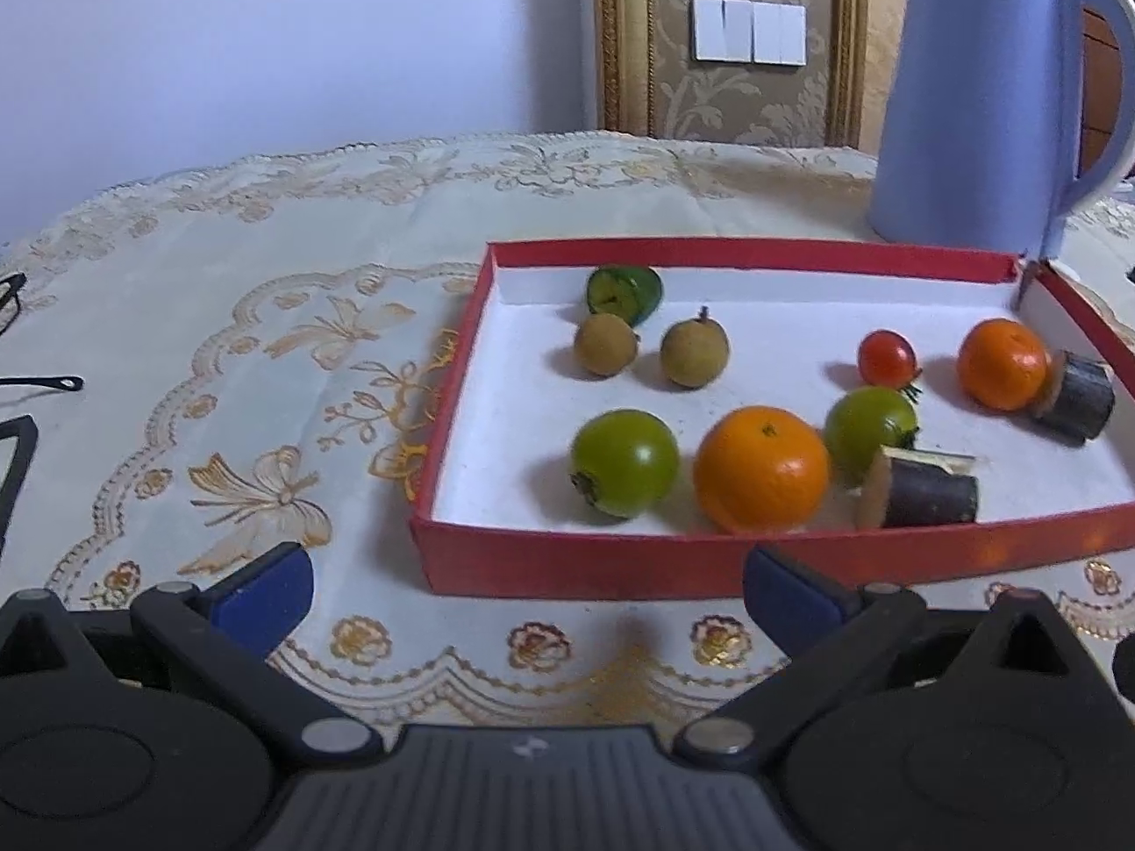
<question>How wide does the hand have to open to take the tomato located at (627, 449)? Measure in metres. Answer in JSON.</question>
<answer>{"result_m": 0.03}</answer>
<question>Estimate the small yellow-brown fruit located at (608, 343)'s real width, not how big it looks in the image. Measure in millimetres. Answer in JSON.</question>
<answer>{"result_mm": 25}</answer>
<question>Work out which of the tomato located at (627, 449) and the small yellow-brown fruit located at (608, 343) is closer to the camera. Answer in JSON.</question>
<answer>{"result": "tomato"}</answer>
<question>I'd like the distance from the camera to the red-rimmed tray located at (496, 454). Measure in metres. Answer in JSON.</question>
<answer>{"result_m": 0.23}</answer>
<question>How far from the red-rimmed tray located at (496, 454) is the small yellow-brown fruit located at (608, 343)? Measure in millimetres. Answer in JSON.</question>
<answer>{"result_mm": 63}</answer>
